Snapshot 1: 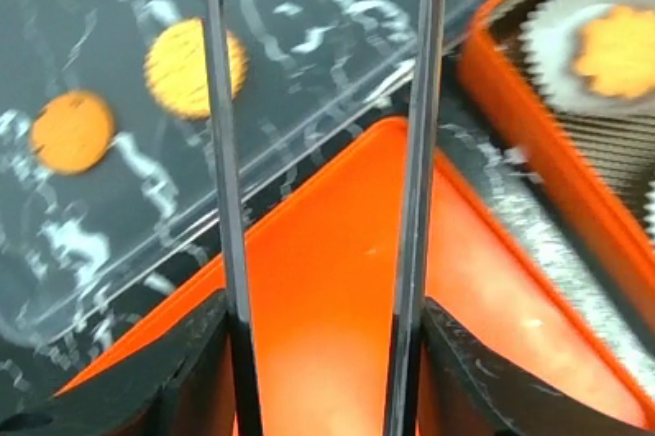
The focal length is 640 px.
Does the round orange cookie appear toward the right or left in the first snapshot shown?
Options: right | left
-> left
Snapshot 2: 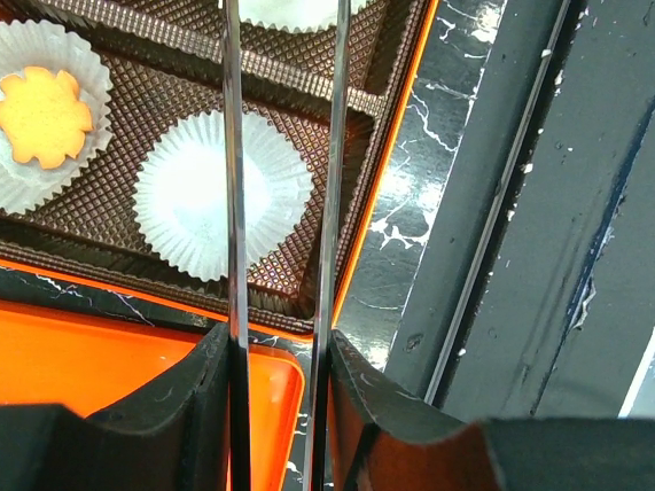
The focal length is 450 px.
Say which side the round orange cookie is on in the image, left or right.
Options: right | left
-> left
